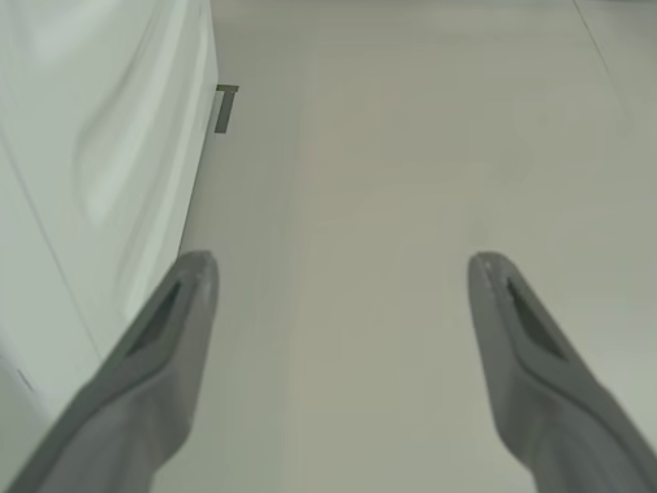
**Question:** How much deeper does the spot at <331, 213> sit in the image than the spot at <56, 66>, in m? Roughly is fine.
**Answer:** 0.30

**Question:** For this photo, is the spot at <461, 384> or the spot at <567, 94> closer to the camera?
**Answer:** spot at <461, 384>

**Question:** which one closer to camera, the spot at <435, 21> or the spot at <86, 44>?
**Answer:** spot at <86, 44>

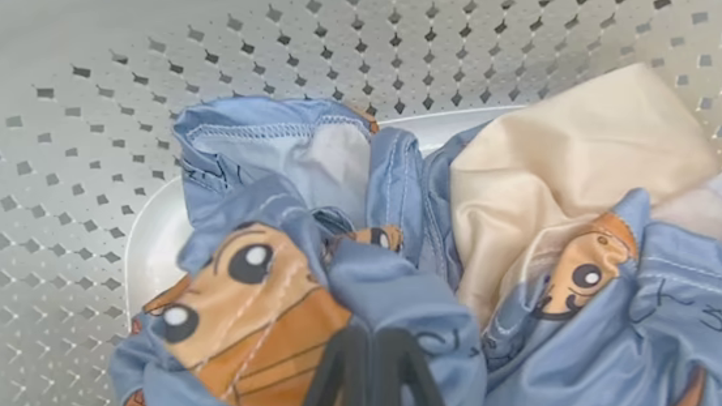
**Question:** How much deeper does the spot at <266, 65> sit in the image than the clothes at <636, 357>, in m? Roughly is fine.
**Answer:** 0.04

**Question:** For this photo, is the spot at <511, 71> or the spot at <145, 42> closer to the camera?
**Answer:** spot at <145, 42>

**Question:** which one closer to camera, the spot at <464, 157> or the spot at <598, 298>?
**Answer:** spot at <598, 298>

